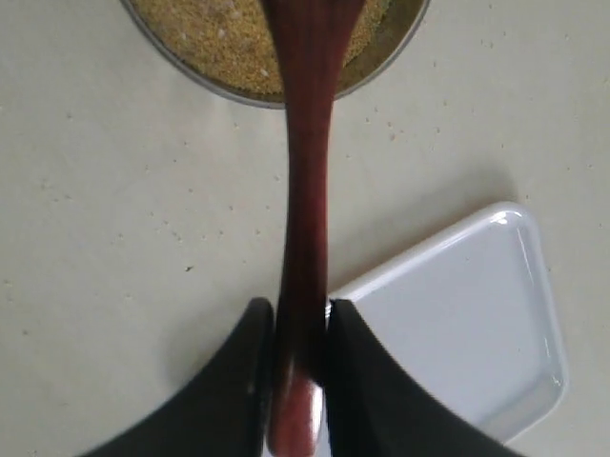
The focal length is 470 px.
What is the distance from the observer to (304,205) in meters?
0.100

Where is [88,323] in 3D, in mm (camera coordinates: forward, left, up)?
(253, 115, -61)

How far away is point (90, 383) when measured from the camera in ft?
0.858

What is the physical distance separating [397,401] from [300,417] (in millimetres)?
35

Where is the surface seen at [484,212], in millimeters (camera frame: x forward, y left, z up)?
(321, -123, -3)

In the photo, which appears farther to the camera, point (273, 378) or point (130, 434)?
point (273, 378)

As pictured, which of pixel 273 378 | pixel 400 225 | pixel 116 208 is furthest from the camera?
pixel 400 225

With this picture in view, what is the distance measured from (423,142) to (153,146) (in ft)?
0.536

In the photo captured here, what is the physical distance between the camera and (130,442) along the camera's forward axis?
6.1 centimetres

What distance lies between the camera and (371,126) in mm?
283

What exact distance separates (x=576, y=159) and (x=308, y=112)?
31.9 cm

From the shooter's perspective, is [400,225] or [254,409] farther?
[400,225]

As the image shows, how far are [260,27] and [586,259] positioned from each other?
0.318 metres

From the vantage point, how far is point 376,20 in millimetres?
221

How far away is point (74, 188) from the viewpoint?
23.5 cm

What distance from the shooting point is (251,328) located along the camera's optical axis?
0.320 ft

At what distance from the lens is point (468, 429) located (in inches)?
2.65

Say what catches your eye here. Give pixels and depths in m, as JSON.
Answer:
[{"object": "spoon handle", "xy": [307, 190], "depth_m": 0.100}]
